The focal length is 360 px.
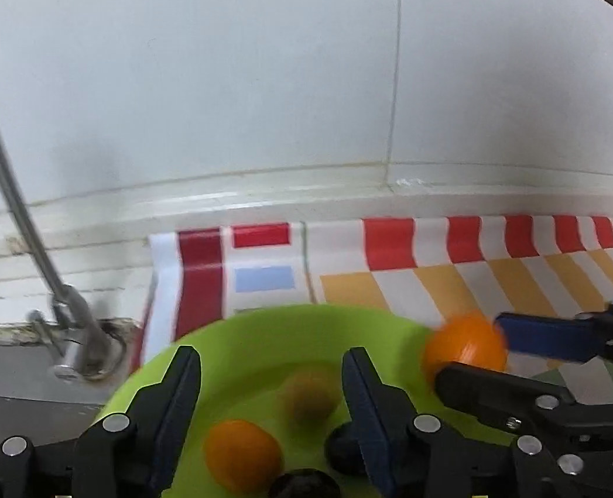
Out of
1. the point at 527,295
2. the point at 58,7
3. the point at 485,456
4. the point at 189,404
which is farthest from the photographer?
the point at 527,295

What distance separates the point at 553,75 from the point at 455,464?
12.25 inches

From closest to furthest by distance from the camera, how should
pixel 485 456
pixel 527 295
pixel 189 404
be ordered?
pixel 485 456
pixel 189 404
pixel 527 295

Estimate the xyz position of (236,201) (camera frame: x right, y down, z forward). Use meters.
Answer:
(-0.048, -0.034, 0.248)

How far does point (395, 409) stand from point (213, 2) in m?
0.219

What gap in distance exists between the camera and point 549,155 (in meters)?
0.277

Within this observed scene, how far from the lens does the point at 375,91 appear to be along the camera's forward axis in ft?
0.737

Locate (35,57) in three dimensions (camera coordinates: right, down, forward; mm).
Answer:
(-172, -129, 160)

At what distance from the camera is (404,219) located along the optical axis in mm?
269

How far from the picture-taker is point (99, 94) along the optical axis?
0.623 feet

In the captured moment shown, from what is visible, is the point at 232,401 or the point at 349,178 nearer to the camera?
the point at 232,401

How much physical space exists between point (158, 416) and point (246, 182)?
7.70 inches

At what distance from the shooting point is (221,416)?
6.32 inches

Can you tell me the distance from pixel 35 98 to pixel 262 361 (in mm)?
228

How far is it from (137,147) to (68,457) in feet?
0.684

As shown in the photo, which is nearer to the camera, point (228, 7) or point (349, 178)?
point (228, 7)

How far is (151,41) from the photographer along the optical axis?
0.178 m

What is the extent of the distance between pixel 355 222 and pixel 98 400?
0.216 m

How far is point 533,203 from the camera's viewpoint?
288 mm

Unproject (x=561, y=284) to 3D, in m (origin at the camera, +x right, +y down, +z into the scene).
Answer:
(0.219, 0.027, 0.249)

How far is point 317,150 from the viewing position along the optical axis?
0.247m

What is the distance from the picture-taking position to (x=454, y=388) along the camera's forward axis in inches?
4.68

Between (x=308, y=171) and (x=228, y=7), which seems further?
(x=308, y=171)
